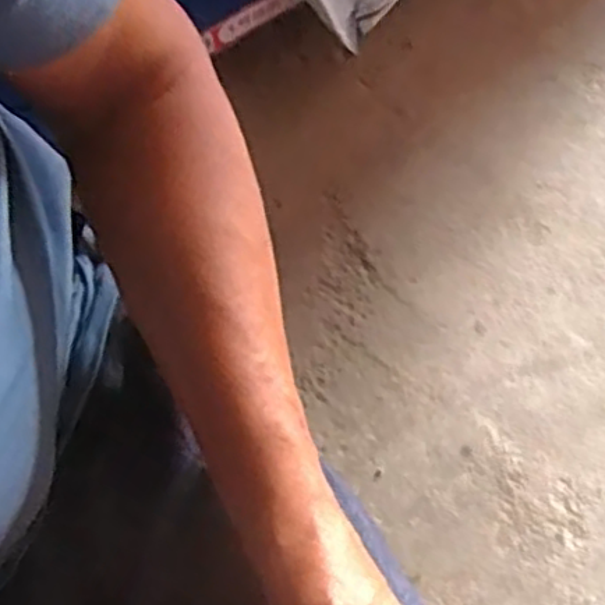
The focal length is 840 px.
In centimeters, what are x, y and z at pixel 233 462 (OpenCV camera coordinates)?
(-3.0, 7.0, 36.4)

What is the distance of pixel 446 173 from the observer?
1.04 metres

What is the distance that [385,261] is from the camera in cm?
99.7

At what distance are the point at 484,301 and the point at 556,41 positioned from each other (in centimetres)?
43.4

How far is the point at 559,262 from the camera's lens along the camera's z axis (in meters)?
0.99

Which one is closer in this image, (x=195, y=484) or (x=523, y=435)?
(x=195, y=484)

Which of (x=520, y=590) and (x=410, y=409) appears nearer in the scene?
(x=520, y=590)

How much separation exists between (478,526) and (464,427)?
0.11 m

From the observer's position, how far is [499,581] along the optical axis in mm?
832

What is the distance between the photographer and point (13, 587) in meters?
0.41

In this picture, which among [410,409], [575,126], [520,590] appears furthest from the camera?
[575,126]

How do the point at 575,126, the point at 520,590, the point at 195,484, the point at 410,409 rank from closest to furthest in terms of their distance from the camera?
the point at 195,484, the point at 520,590, the point at 410,409, the point at 575,126

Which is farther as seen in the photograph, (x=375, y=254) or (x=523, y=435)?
(x=375, y=254)

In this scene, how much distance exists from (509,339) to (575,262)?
0.13 meters

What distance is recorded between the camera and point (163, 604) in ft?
1.40

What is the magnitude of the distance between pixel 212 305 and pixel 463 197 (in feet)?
2.34

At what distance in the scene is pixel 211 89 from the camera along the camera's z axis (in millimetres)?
388

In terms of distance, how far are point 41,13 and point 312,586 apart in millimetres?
237

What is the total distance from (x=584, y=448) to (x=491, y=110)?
1.501ft

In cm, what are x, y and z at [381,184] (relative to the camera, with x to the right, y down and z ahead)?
(9.8, -14.3, 104.0)

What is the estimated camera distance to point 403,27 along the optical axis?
1.14 meters

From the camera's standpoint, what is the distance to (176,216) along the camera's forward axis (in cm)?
36.7

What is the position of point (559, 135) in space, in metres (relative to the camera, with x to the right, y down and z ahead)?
(0.331, -0.212, 1.078)
